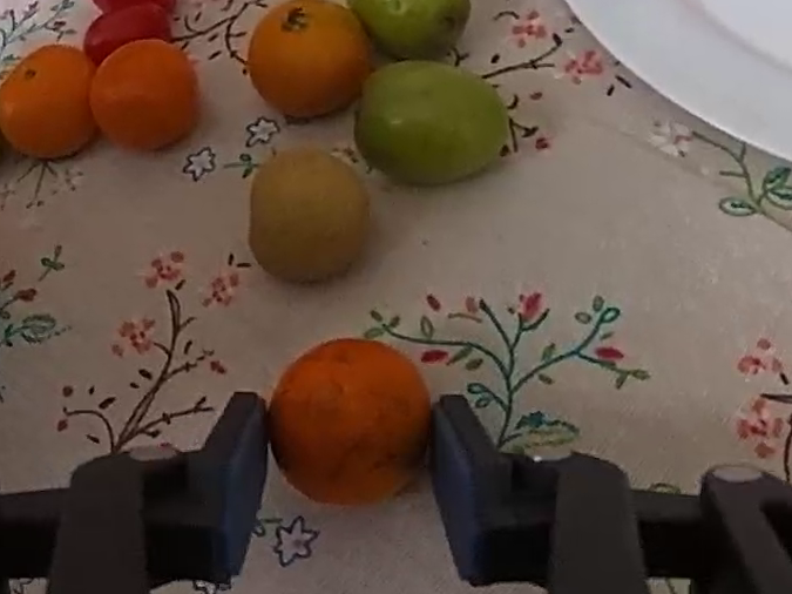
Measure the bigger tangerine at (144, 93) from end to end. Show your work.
True span ≈ 2.9 cm
Opposite edges: (144, 40), (144, 149)
Span in the image = 149 − 40 = 109 px
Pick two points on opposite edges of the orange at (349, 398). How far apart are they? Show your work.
True span ≈ 2.7 cm
Opposite edges: (349, 339), (349, 504)
Span in the image = 504 − 339 = 165 px
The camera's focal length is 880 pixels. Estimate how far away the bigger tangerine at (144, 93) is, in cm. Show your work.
Depth = focal length × true span / span in the image = 880 × 2.9 / 109 = 23.4 cm
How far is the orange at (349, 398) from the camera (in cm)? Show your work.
Depth = focal length × true span / span in the image = 880 × 2.7 / 165 = 14.4 cm
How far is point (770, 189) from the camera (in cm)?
18.2
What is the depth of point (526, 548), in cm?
9.4
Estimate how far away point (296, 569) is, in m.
0.162
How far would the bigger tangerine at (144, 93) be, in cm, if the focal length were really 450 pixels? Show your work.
Depth = focal length × true span / span in the image = 450 × 2.9 / 109 = 12.0 cm
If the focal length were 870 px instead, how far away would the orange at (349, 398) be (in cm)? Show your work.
Depth = focal length × true span / span in the image = 870 × 2.7 / 165 = 14.2 cm
